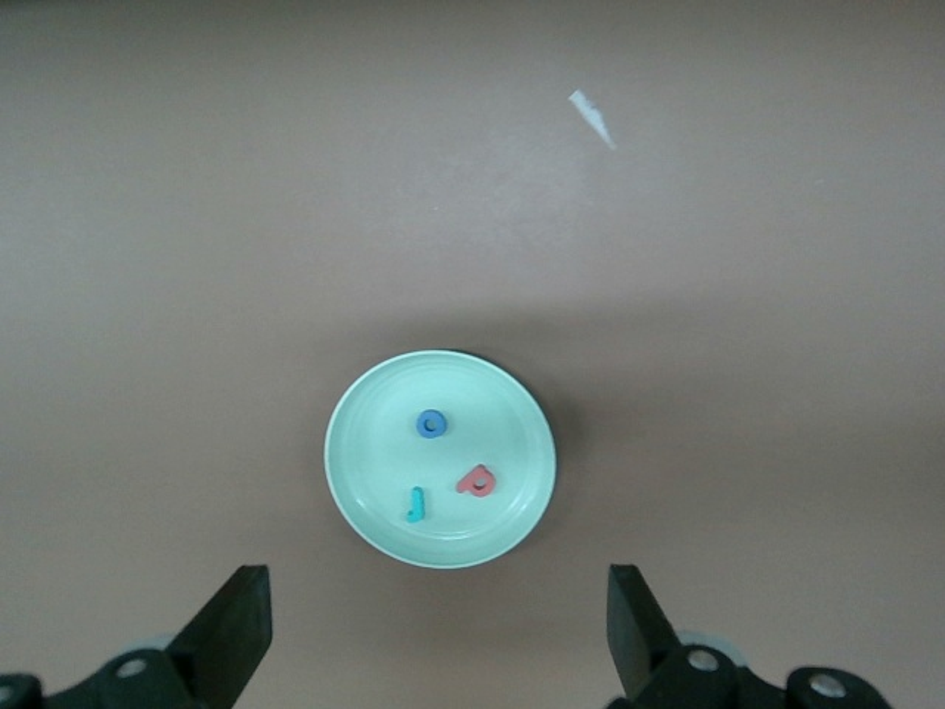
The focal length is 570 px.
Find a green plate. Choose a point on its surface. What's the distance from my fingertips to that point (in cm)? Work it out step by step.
Where the fingertips would meet: pixel (441, 577), depth ≈ 16.4 cm
Green plate: pixel (378, 458), depth ≈ 50.6 cm
Ahead = object depth - fingertip depth = 50.6 - 16.4 = 34.2 cm
Right of the fingertips ≈ -7.7 cm
Down from the fingertips ≈ 2.4 cm
Straight-line distance = sqrt(ahead^2 + right^2 + down^2) = sqrt(34.2^2 + (-7.7)^2 + 2.4^2) = 35.1 cm
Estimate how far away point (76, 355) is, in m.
0.52
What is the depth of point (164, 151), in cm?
47.9
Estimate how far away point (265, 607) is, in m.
0.15
